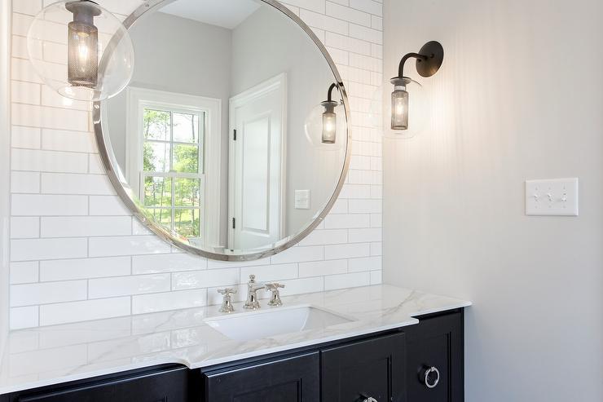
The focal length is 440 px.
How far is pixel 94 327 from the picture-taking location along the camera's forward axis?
137cm

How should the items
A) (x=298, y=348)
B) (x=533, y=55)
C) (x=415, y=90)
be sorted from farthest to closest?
(x=415, y=90) → (x=533, y=55) → (x=298, y=348)

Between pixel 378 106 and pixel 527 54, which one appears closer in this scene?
pixel 527 54

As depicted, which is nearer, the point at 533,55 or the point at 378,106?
the point at 533,55

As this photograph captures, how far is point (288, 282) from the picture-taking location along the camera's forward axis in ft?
6.10

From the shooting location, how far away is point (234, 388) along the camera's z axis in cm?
112

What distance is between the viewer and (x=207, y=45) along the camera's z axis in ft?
5.39

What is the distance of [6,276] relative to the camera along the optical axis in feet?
4.14

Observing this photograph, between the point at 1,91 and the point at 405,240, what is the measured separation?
161cm

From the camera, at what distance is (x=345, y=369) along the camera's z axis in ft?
4.32

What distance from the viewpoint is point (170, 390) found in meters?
1.11

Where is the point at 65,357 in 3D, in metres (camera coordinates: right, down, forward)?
(-0.60, 0.40, 1.10)

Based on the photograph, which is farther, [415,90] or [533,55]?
[415,90]

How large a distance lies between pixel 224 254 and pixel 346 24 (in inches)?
47.8

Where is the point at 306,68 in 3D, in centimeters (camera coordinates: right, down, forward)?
(2, -58, 192)

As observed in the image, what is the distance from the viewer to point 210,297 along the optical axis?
1676 millimetres

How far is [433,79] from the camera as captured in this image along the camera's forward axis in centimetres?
187

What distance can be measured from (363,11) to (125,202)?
4.68 feet

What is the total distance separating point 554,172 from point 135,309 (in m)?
1.48

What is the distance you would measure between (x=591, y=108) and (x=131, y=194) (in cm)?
150

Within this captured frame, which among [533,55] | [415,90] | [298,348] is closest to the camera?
[298,348]

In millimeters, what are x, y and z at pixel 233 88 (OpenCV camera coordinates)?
(-264, -437, 1691)

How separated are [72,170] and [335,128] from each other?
1.09m
